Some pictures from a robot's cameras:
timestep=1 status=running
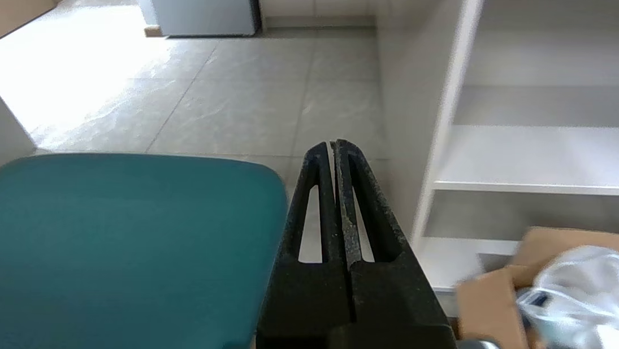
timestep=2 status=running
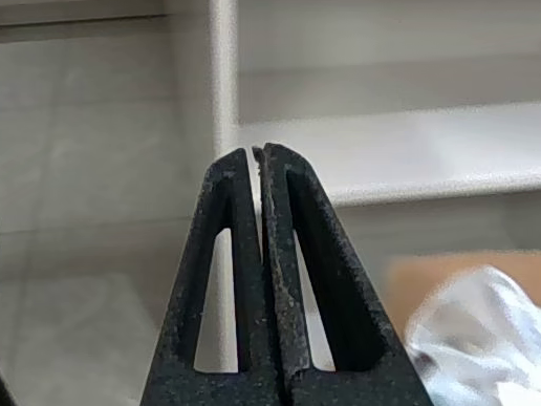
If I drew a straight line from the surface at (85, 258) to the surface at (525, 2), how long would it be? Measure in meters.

The distance of the surface at (85, 258) from the surface at (525, 2) is about 0.923 metres.

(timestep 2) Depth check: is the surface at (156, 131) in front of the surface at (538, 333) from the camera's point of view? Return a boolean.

false

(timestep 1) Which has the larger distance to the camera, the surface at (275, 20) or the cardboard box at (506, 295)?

Of the two, the surface at (275, 20) and the cardboard box at (506, 295), the farther is the surface at (275, 20).

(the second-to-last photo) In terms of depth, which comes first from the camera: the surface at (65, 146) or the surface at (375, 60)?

Between the surface at (65, 146) and the surface at (375, 60), the one that comes first in depth is the surface at (65, 146).

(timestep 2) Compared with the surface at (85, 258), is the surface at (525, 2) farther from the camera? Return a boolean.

false

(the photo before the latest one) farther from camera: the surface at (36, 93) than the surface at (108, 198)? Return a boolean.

true

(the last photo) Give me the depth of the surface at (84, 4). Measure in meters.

Looking through the camera, the surface at (84, 4) is about 2.330 metres away.

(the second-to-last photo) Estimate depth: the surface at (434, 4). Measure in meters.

The surface at (434, 4) appears at a camera distance of 0.556 metres.

